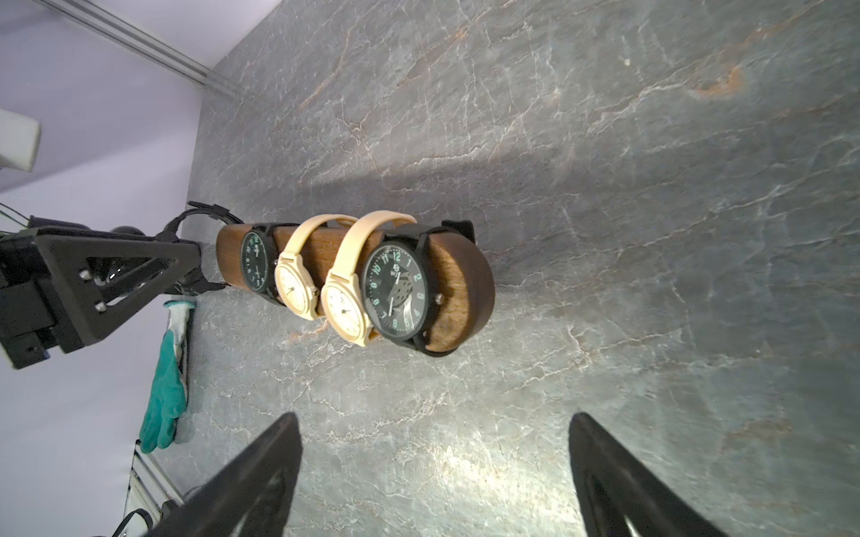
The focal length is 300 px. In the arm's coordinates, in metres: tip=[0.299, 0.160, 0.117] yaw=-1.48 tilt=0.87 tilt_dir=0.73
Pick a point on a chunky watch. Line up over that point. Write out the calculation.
Chunky watch: pixel (341, 291)
Where the gripper would land: (534, 384)
Error right in the picture ≈ -0.062 m
Error up in the picture ≈ 0.046 m
Picture right, in the arm's axes = (cos(yaw), sin(yaw)) = (cos(-1.48), sin(-1.48)) = (0.091, -0.996)
Picture up, in the arm's axes = (-sin(yaw), cos(yaw)) = (0.996, 0.091)
Move = error right * picture right + error up * picture up = -0.062 * (0.091, -0.996) + 0.046 * (0.996, 0.091) = (0.040, 0.066) m
New position = tip + move = (0.299, 0.160) + (0.040, 0.066) = (0.339, 0.226) m
Length of the move = sqrt(0.040^2 + 0.066^2) = 0.077 m
Lined up already (within 0.02 m)? 0.077 >= 0.02, so no
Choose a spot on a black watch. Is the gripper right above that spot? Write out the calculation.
Black watch: pixel (258, 256)
Where the gripper would land: (534, 384)
Error right in the picture ≈ -0.151 m
Error up in the picture ≈ 0.073 m
Picture right, in the arm's axes = (cos(yaw), sin(yaw)) = (cos(-1.48), sin(-1.48)) = (0.091, -0.996)
Picture up, in the arm's axes = (-sin(yaw), cos(yaw)) = (0.996, 0.091)
Move = error right * picture right + error up * picture up = -0.151 * (0.091, -0.996) + 0.073 * (0.996, 0.091) = (0.059, 0.157) m
New position = tip + move = (0.299, 0.160) + (0.059, 0.157) = (0.358, 0.317) m
Length of the move = sqrt(0.059^2 + 0.157^2) = 0.168 m
Lined up (within 0.02 m)? 0.168 >= 0.02, so no
